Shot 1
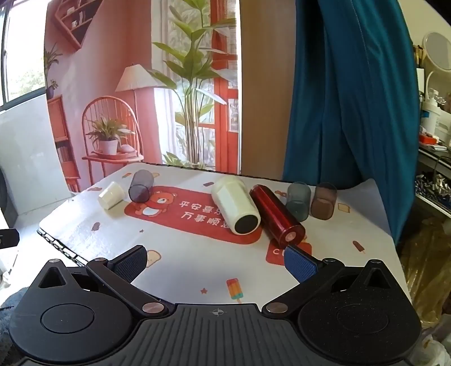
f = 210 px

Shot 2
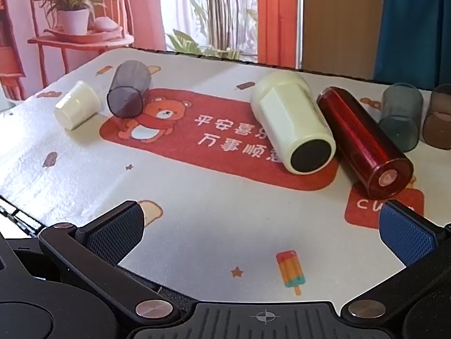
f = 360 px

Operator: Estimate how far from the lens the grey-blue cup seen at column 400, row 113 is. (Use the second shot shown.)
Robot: Close to 471mm.
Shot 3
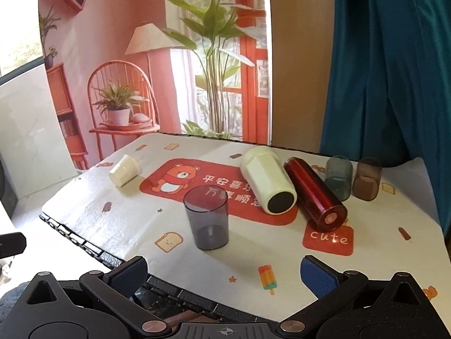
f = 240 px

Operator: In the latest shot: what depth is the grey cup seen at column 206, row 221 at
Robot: Depth: 351mm.
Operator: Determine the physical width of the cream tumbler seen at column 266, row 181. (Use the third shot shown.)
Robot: Somewhere near 75mm.
